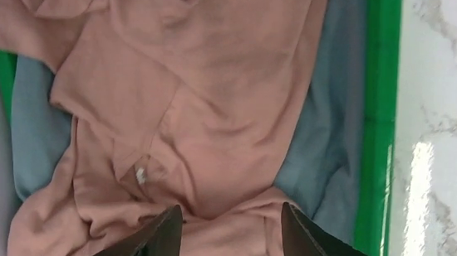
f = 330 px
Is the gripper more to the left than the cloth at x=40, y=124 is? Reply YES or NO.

NO

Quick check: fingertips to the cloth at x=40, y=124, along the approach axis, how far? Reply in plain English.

In the gripper's forward direction, the gap from the tips to the cloth at x=40, y=124 measures 8.1 cm.

